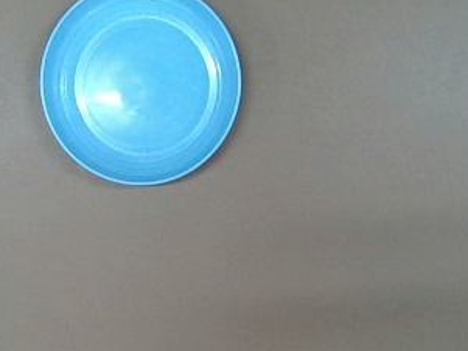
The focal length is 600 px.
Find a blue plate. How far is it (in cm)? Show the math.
Pixel: (140, 83)
Edges: (41, 81), (240, 81)
Span in pixels = 240 − 41 = 199 px
Real span ≈ 19.8 cm
Depth = focal length × real span ÷ span in pixels = 600 × 19.8 ÷ 199 = 59.7 cm
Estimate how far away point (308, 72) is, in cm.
61.6
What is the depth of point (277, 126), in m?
0.625
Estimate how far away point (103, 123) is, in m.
0.621
